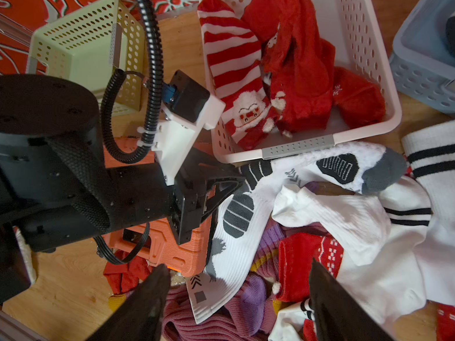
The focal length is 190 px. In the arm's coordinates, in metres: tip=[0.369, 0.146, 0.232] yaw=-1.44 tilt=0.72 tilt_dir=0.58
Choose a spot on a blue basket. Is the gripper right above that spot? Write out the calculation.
Blue basket: pixel (419, 72)
Going straight down, the gripper lands at: (289, 226)
Error right in the picture: about 0.145 m
Error up in the picture: about 0.159 m
Picture right, in the arm's axes = (cos(yaw), sin(yaw)) = (cos(-1.44), sin(-1.44)) = (0.130, -0.991)
Picture up, in the arm's axes = (-sin(yaw), cos(yaw)) = (0.991, 0.130)
Move = error right * picture right + error up * picture up = 0.145 * (0.130, -0.991) + 0.159 * (0.991, 0.130) = (0.176, -0.123) m
Goal = tip + move = (0.369, 0.146) + (0.176, -0.123) = (0.545, 0.023) m
Length of the move = sqrt(0.176^2 + (-0.123)^2) = 0.215 m
Lined up (within 0.02 m)? 0.215 >= 0.02, so no
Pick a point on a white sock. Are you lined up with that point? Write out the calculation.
White sock: pixel (238, 222)
Going straight down, the gripper lands at: (289, 226)
Error right in the picture: about -0.069 m
Error up in the picture: about 0.003 m
Picture right, in the arm's axes = (cos(yaw), sin(yaw)) = (cos(-1.44), sin(-1.44)) = (0.130, -0.991)
Picture up, in the arm's axes = (-sin(yaw), cos(yaw)) = (0.991, 0.130)
Move = error right * picture right + error up * picture up = -0.069 * (0.130, -0.991) + 0.003 * (0.991, 0.130) = (-0.006, 0.069) m
Goal = tip + move = (0.369, 0.146) + (-0.006, 0.069) = (0.363, 0.215) m
Length of the move = sqrt((-0.006)^2 + 0.069^2) = 0.069 m
Lined up (within 0.02 m)? 0.069 >= 0.02, so no
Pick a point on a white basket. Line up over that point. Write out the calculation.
White basket: pixel (367, 54)
Going straight down, the gripper lands at: (289, 226)
Error right in the picture: about 0.102 m
Error up in the picture: about 0.192 m
Picture right, in the arm's axes = (cos(yaw), sin(yaw)) = (cos(-1.44), sin(-1.44)) = (0.130, -0.991)
Picture up, in the arm's axes = (-sin(yaw), cos(yaw)) = (0.991, 0.130)
Move = error right * picture right + error up * picture up = 0.102 * (0.130, -0.991) + 0.192 * (0.991, 0.130) = (0.204, -0.076) m
Goal = tip + move = (0.369, 0.146) + (0.204, -0.076) = (0.573, 0.070) m
Length of the move = sqrt(0.204^2 + (-0.076)^2) = 0.218 m
Lined up already (within 0.02 m)? 0.218 >= 0.02, so no
